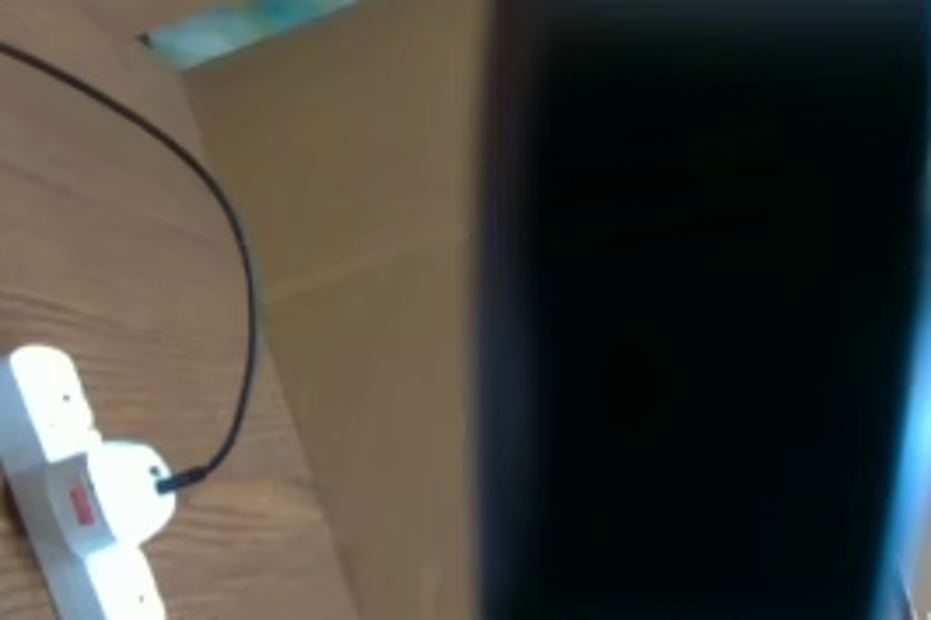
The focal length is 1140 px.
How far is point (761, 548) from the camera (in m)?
0.048
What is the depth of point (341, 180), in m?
0.976
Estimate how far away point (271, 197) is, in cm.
98.3
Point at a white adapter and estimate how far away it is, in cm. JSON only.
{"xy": [82, 478], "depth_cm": 52.5}
